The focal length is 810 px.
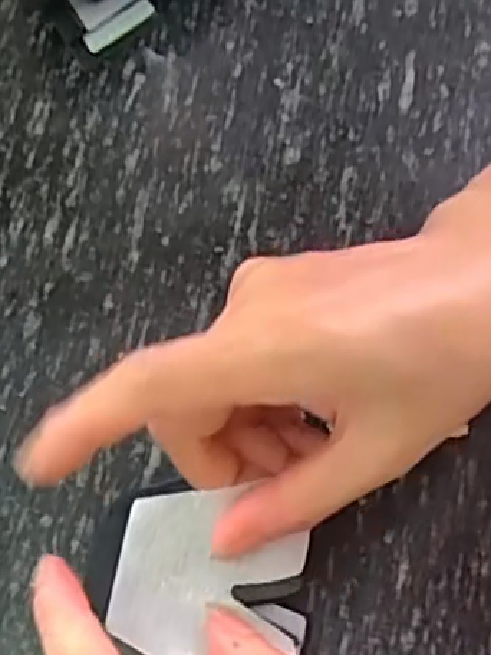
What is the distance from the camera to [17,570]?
0.871ft

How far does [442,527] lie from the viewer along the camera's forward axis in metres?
0.28

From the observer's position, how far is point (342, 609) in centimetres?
26.2

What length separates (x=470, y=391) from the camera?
0.23 metres

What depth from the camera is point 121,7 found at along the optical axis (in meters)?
0.37

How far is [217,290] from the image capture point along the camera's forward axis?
1.036ft

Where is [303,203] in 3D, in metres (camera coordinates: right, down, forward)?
(0.023, -0.048, 0.334)

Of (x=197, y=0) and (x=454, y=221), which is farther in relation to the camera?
(x=197, y=0)

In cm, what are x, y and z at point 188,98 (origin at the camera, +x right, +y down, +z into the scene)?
(-2.5, -9.5, 35.5)

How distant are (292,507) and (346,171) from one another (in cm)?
16.4

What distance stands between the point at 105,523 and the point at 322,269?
120mm

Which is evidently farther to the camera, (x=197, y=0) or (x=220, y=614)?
(x=197, y=0)

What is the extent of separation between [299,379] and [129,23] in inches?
8.94

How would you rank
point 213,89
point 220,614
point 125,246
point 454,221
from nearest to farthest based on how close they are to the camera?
point 220,614
point 454,221
point 125,246
point 213,89

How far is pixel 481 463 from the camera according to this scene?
0.29m

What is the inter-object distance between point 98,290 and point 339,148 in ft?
0.38

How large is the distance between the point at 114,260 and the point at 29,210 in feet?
0.14

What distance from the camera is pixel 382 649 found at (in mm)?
257

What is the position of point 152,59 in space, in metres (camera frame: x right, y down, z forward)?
(-0.041, -0.114, 0.365)

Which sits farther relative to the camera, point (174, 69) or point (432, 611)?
point (174, 69)

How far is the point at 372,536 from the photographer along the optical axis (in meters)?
0.27

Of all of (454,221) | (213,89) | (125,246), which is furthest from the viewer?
(213,89)
